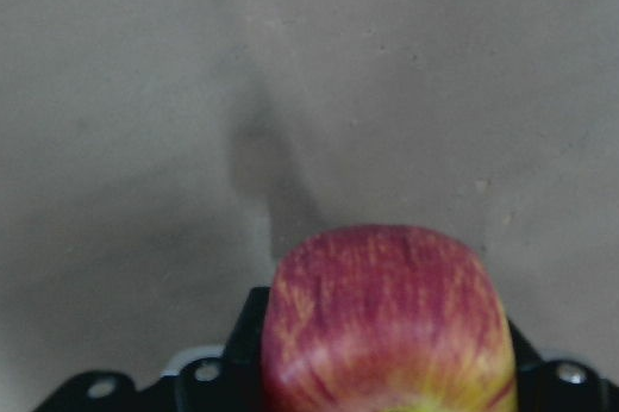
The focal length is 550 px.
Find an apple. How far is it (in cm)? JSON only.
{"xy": [385, 332], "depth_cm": 11.0}
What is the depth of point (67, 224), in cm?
15.3
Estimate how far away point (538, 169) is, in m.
0.158
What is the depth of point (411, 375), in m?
0.107
